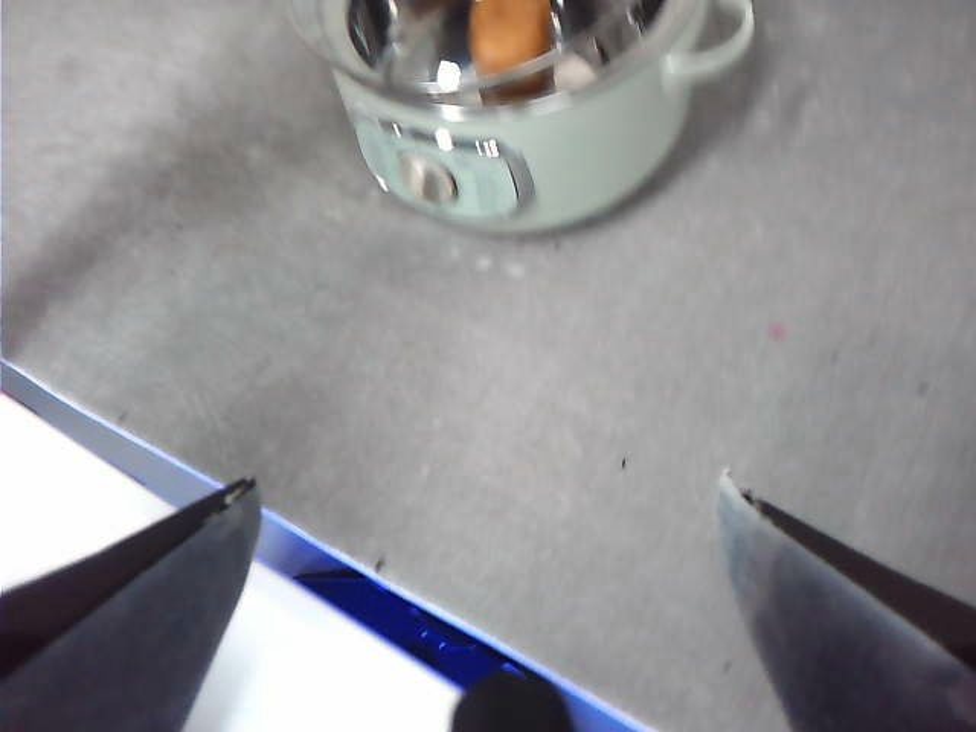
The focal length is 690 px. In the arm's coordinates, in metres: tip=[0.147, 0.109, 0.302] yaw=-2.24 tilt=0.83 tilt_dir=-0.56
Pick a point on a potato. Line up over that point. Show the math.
Potato: pixel (511, 38)
Spot straight below the gripper: (554, 627)
Offset right in the image ≈ -0.014 m
Offset up in the image ≈ 0.346 m
Image right, in the arm's axes = (cos(yaw), sin(yaw)) = (cos(-2.24), sin(-2.24)) = (-0.620, -0.784)
Image up, in the arm's axes = (-sin(yaw), cos(yaw)) = (0.784, -0.620)
Move = offset right × image right + offset up × image up = -0.014 × (-0.620, -0.784) + 0.346 × (0.784, -0.620) = (0.280, -0.204) m
Goal = tip + move = (0.147, 0.109) + (0.280, -0.204) = (0.427, -0.095) m
Length of the move = √(0.280² + (-0.204)²) = 0.346 m
Lined up before the move (within 0.02 m)? 0.346 ≥ 0.02, so no
